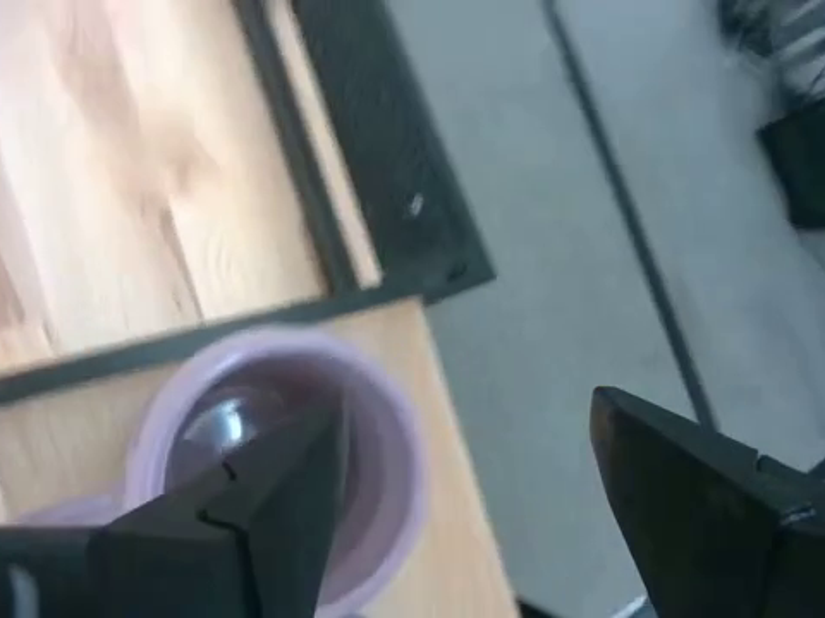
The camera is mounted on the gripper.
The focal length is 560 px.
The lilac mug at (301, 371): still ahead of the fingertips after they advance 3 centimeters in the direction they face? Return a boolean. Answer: true
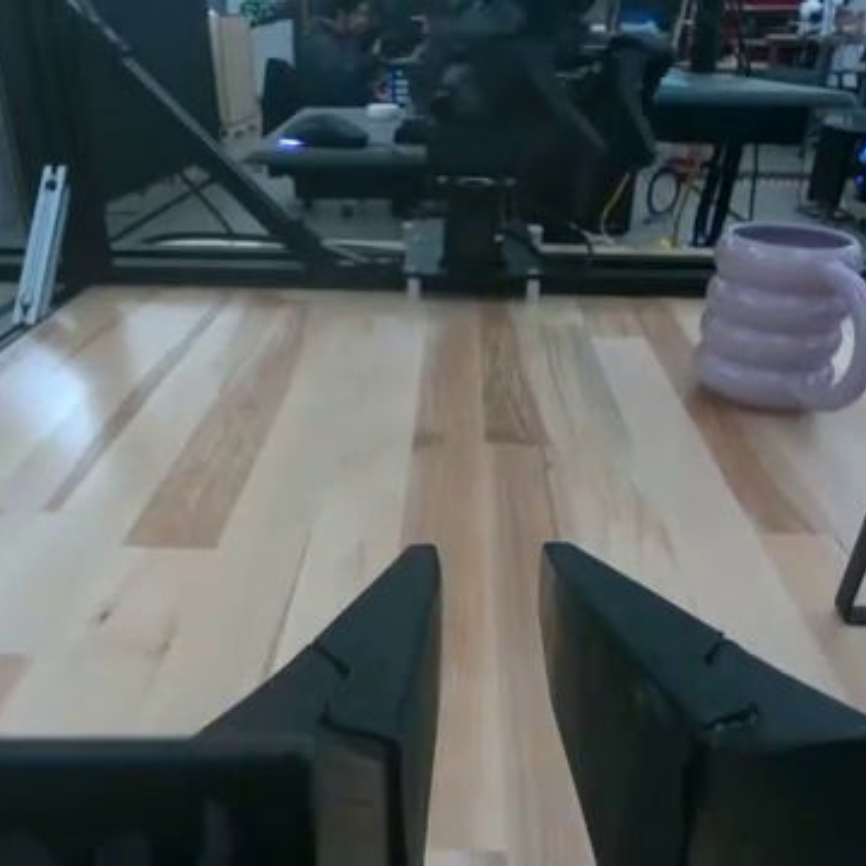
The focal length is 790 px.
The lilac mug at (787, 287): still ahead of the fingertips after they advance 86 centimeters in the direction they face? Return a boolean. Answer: false
